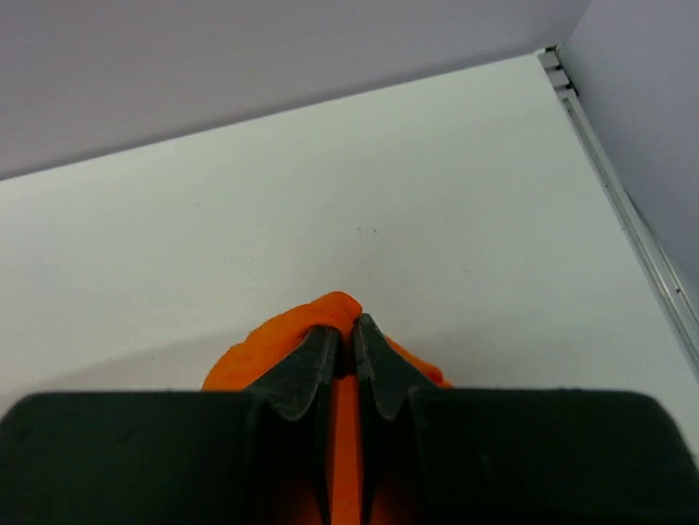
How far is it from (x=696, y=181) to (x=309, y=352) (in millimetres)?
478

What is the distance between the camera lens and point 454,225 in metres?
0.454

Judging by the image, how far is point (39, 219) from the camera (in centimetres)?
45.7

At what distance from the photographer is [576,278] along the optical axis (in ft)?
1.433

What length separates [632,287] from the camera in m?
0.433

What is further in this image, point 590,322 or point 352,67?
point 352,67

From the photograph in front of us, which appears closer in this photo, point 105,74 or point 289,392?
point 289,392

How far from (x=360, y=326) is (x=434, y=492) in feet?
0.312

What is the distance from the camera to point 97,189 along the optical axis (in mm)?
467

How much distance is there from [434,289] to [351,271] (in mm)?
86

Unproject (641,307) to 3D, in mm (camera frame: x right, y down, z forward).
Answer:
(296, 47, 427)

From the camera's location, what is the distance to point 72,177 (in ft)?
1.547

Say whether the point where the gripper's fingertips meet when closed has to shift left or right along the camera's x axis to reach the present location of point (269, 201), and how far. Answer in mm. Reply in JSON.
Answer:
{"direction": "left", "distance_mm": 81}

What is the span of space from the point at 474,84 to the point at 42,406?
549 mm

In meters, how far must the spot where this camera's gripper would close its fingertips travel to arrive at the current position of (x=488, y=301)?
0.317

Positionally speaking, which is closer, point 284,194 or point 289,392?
point 289,392

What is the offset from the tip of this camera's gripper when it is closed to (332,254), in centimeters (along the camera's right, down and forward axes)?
(-1.2, -2.6, 29.6)

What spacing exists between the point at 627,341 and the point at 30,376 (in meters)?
0.582

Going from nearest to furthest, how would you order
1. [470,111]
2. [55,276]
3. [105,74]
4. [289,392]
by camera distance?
[289,392]
[105,74]
[55,276]
[470,111]

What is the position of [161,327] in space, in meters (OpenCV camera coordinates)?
(-0.184, 0.066, 0.424)

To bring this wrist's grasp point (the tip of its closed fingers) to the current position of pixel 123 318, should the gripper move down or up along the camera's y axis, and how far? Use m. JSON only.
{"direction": "down", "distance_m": 0.039}

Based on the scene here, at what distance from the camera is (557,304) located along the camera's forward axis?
42.9cm

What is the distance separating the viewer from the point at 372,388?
8.0cm

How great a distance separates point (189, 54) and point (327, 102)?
162 mm

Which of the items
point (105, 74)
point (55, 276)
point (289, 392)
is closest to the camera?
point (289, 392)

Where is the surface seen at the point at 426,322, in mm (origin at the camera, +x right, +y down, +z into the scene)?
(78, 60, 425)

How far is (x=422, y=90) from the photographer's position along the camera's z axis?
19.81 inches
